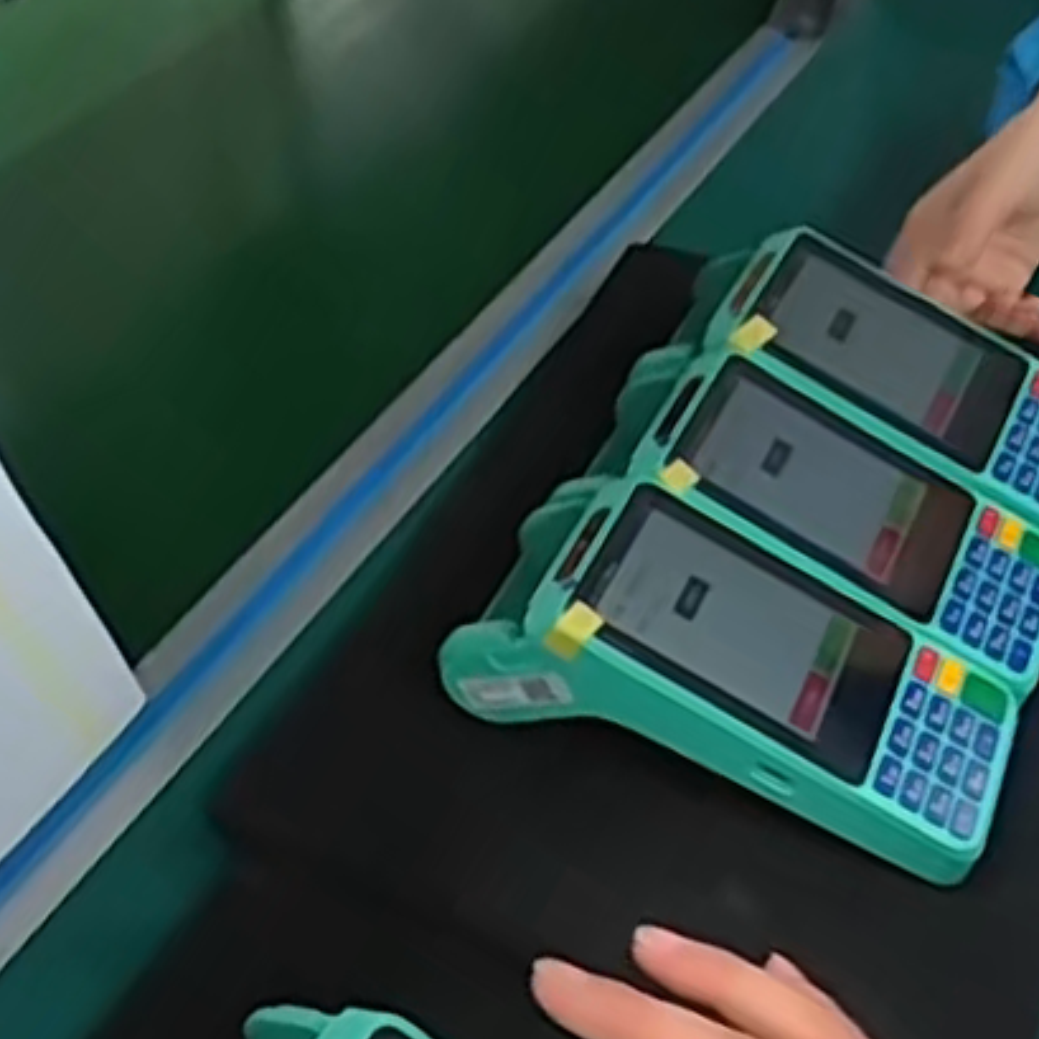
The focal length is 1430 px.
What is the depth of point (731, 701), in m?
0.428
